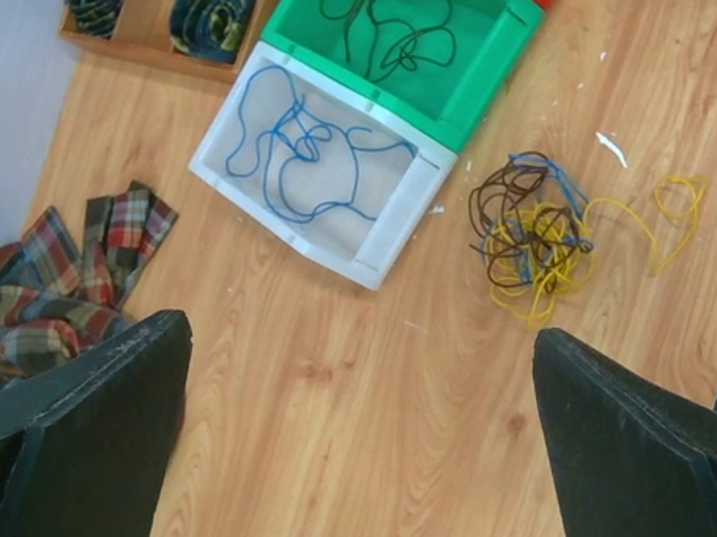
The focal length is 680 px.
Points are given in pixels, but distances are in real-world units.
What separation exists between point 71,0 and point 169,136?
0.178 m

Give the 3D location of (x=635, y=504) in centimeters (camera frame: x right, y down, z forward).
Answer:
(3.7, 3.2, 9.2)

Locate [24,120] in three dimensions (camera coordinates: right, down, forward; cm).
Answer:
(-36.2, -16.0, 73.0)

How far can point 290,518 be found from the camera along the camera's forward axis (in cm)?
56.3

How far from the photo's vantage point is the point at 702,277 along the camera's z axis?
44.5 centimetres

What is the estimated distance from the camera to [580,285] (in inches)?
18.85

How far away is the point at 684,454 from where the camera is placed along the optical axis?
0.080 metres

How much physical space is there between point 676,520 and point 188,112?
653 mm

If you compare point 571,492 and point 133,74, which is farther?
point 133,74

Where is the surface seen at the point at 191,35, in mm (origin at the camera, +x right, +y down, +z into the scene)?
(-152, -212, 612)

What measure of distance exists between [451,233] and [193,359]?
10.61 inches

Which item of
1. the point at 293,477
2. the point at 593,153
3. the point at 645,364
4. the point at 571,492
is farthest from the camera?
the point at 293,477

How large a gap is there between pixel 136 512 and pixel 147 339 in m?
0.030

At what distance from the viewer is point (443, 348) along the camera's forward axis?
52.1 cm

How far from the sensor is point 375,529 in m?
0.528

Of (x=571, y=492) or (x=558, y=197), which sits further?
(x=558, y=197)

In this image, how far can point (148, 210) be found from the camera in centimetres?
67.0

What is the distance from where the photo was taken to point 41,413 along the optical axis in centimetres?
9.0

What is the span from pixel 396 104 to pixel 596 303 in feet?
0.648

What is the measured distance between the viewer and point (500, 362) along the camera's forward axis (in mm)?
500

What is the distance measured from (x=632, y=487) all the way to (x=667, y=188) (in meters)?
0.416

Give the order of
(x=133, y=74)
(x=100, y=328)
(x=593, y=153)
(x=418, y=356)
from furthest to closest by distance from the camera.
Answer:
(x=133, y=74), (x=100, y=328), (x=418, y=356), (x=593, y=153)

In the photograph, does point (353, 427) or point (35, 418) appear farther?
point (353, 427)
